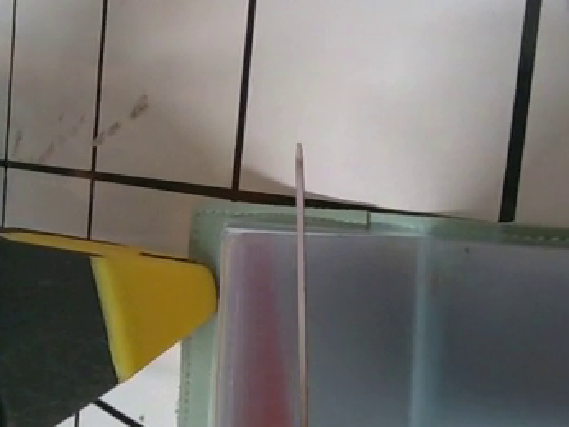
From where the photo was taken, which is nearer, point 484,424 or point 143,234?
point 484,424

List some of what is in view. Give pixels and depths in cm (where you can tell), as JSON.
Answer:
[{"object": "red credit card", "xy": [302, 283]}, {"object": "card holder", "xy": [507, 350], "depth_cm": 14.7}]

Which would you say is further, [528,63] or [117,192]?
[117,192]

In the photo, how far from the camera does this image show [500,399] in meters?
0.147

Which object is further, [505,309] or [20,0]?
[20,0]

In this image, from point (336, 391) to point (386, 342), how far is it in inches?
0.75

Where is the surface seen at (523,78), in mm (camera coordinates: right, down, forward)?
(56, -31, 151)

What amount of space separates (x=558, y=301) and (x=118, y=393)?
0.648 feet

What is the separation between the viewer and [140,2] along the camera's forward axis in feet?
0.885

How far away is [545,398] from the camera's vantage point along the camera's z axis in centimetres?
14.0

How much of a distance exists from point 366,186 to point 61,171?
18.8 centimetres

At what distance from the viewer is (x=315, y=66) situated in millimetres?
198

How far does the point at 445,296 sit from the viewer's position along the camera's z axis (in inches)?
6.31

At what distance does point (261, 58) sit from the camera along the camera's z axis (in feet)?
0.709

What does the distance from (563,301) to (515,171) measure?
0.032m

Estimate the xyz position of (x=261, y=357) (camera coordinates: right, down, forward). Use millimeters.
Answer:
(-7, 43, 194)

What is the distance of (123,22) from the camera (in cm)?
27.9

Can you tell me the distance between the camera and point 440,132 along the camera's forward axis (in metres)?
0.167
